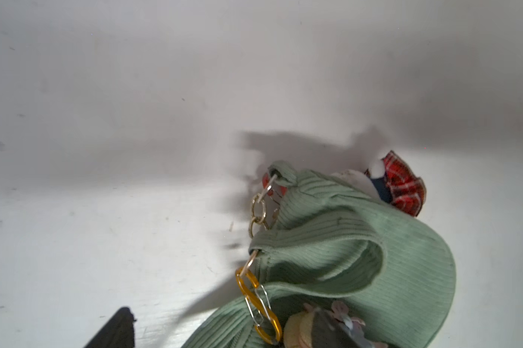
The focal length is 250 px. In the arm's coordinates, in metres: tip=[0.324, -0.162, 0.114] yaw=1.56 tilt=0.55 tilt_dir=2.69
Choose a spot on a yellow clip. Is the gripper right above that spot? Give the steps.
Yellow clip: at (258, 307)
Spot straight below the gripper: (190, 251)
Offset right in the picture ≈ 0.044 m
Offset up in the picture ≈ -0.034 m
Picture right, in the arm's axes = (cos(yaw), sin(yaw)) = (cos(1.56), sin(1.56)) = (0.011, 1.000)
Picture up, in the arm's axes = (-sin(yaw), cos(yaw)) = (-1.000, 0.011)
Move = offset right × picture right + offset up × picture up = 0.044 × (0.011, 1.000) + (-0.034) × (-1.000, 0.011) = (0.034, 0.044) m
Target = tip + move = (0.324, -0.162) + (0.034, 0.044) = (0.358, -0.118) m
Distance to move = √(0.034² + 0.044²) = 0.056 m
Lined up (within 0.02 m)? 0.056 ≥ 0.02, so no
